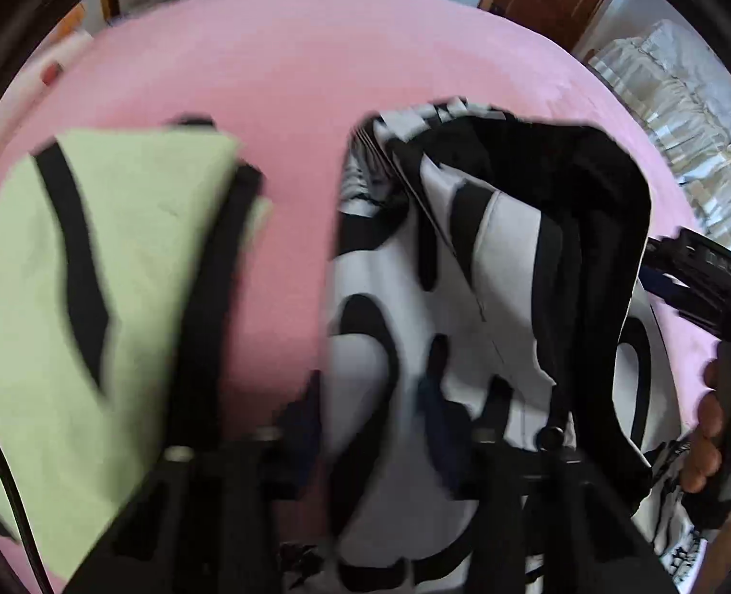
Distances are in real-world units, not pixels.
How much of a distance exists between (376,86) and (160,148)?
192 millimetres

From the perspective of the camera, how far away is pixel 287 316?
0.129 metres

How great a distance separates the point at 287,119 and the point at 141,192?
12.6 cm

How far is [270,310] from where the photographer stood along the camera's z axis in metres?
0.129

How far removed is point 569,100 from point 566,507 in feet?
1.749

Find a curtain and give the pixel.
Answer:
(674, 100)

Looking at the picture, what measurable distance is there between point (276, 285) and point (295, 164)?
0.080m

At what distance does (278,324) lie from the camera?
0.417ft

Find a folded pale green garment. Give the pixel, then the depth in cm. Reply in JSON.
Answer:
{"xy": [123, 268], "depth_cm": 7.8}

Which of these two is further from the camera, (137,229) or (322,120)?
(322,120)

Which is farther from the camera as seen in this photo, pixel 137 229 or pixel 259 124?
pixel 259 124

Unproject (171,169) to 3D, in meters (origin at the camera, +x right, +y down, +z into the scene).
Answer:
(-0.081, -0.054, 0.095)

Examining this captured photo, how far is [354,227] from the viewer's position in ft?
0.474

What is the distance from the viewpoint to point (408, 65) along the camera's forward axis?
23.7 centimetres

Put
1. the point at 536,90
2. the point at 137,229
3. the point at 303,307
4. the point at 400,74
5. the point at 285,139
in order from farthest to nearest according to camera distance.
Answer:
the point at 536,90
the point at 400,74
the point at 285,139
the point at 303,307
the point at 137,229

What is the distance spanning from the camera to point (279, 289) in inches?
5.24

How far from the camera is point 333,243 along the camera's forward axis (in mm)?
145

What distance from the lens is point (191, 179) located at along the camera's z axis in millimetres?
95

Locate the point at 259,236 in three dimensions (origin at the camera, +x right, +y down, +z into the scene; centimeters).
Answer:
(-5.4, -3.1, 14.1)
